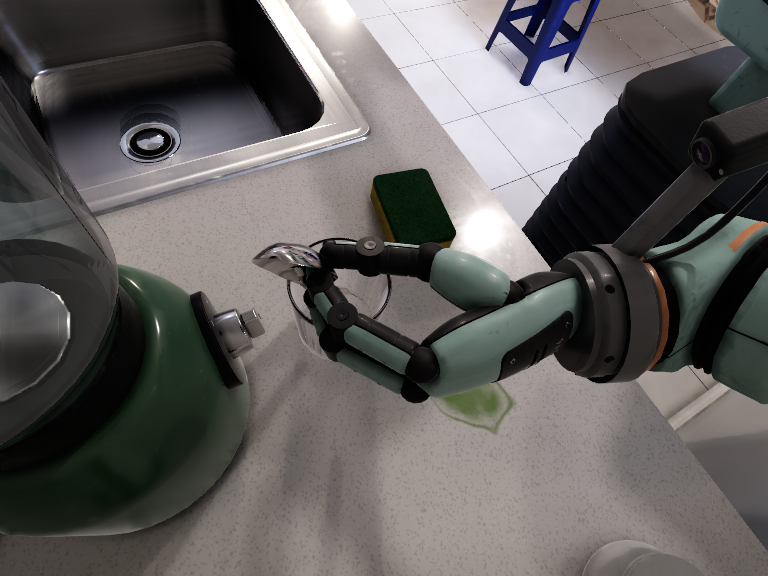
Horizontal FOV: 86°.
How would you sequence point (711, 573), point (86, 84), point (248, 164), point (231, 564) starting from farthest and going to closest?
point (86, 84) → point (248, 164) → point (711, 573) → point (231, 564)

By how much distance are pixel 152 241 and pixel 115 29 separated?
55.6cm

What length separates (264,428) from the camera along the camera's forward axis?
347mm

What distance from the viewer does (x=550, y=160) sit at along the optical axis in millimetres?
1865

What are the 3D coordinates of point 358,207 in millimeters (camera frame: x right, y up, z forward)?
(-29, 90, 464)

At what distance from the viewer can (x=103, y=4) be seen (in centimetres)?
68.2

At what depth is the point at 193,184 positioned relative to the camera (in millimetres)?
444

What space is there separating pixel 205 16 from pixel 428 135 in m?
0.546

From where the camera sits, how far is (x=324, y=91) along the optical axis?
21.19 inches

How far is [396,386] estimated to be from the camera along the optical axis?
0.174 meters

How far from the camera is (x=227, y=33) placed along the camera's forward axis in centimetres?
78.7

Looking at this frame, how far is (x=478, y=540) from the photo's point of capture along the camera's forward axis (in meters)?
0.332

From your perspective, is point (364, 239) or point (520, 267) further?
point (520, 267)

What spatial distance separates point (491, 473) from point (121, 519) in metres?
0.271

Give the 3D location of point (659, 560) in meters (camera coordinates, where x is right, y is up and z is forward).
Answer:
(0.186, -0.184, 0.280)

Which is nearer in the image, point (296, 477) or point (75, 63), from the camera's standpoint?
point (296, 477)

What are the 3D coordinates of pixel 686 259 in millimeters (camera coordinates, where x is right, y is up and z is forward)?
(133, 13, 182)

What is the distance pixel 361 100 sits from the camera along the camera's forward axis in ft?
1.784

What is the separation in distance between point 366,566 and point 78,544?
0.679 feet

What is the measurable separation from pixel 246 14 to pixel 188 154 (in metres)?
0.245

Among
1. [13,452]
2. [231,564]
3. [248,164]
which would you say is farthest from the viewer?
[248,164]

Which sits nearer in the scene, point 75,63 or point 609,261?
point 609,261

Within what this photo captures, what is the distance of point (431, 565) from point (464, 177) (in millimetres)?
401
